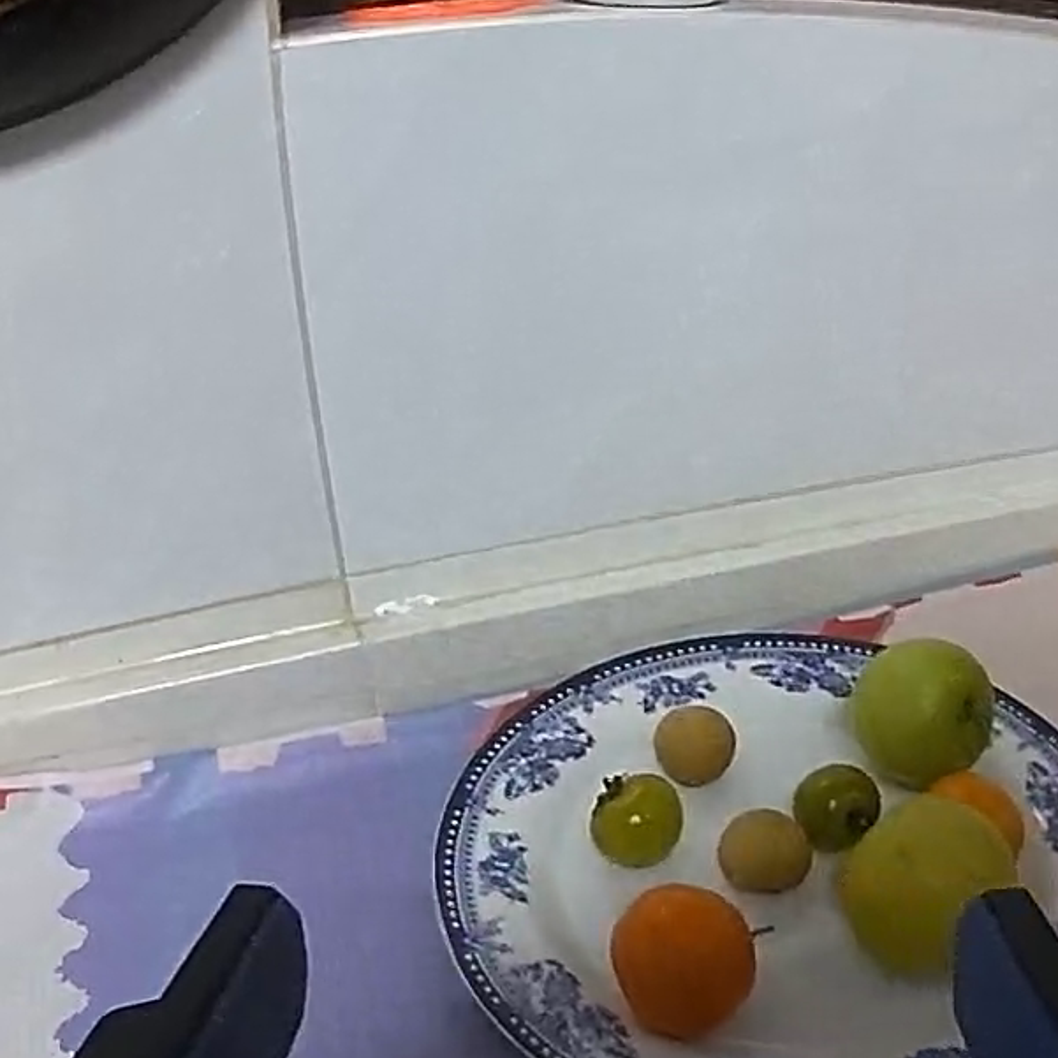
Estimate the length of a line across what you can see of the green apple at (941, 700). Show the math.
True size ≈ 4.8 cm
Endpoints: (857, 739), (989, 679)
Size in the image = √((989 − 857)² + (739 − 679)²) = 145 px
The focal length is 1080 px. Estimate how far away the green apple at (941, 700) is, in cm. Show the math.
Depth = focal length × true size ÷ size in the image = 1080 × 4.8 ÷ 145 = 35.8 cm
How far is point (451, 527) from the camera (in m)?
0.379
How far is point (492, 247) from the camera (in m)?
0.332
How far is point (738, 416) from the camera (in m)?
0.397
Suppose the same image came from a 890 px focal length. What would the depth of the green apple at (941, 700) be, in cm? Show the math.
Depth = focal length × true size ÷ size in the image = 890 × 4.8 ÷ 145 = 29.5 cm
